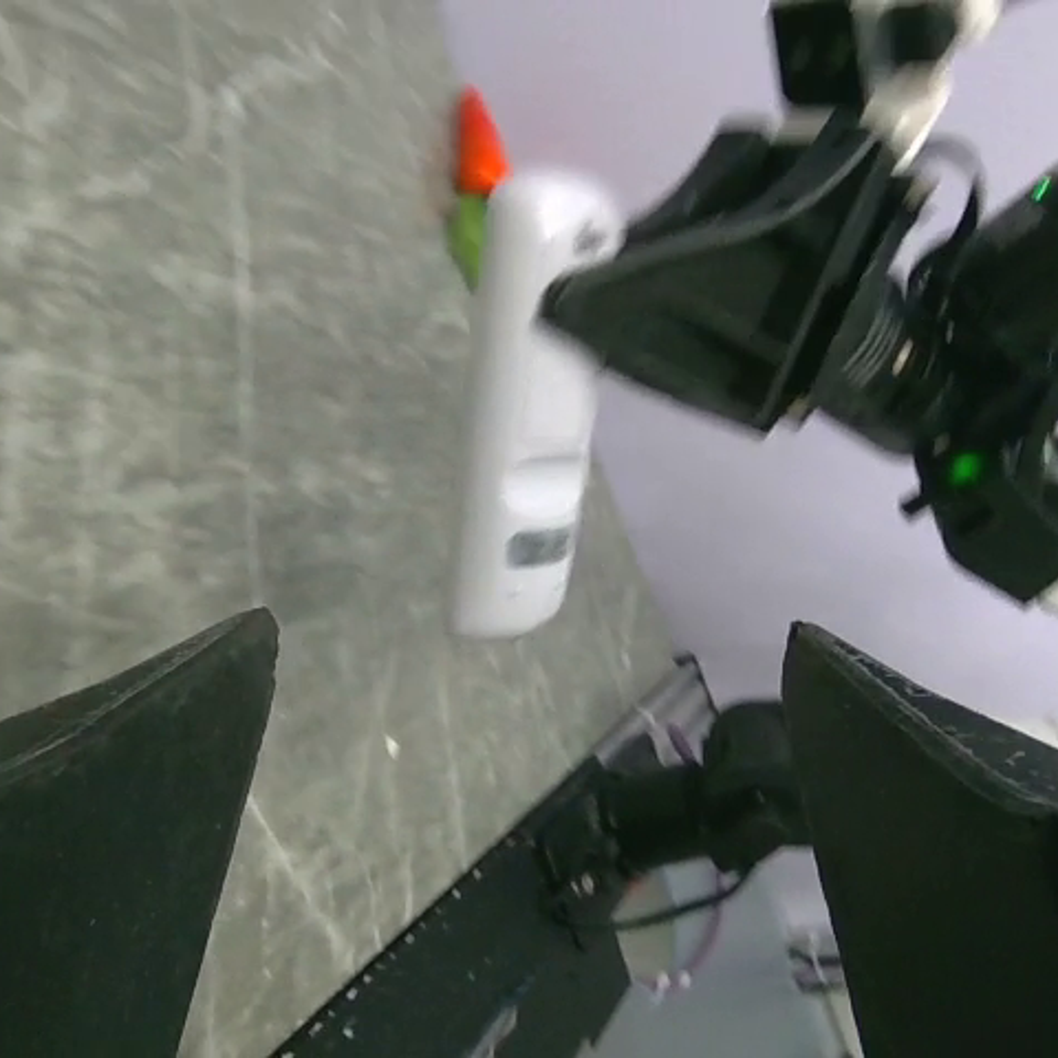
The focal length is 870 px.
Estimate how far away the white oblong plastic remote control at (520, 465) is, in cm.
25.7
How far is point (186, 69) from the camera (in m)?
0.45
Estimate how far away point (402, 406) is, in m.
0.53
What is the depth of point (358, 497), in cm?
45.4
